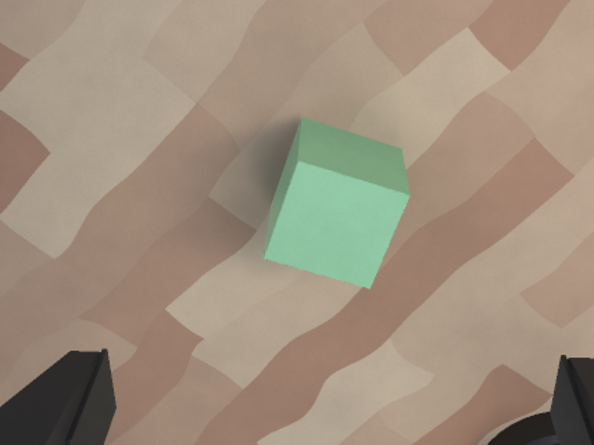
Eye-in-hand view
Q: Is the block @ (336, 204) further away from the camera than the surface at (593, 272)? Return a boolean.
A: False
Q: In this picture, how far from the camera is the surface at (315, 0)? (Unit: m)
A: The surface at (315, 0) sits about 0.327 meters away.
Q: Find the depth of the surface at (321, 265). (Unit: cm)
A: The camera is 33.3 centimeters from the surface at (321, 265).
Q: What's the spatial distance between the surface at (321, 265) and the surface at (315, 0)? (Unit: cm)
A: About 10.6 centimeters apart.
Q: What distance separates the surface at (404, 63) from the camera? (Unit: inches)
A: The depth is 13.3 inches.
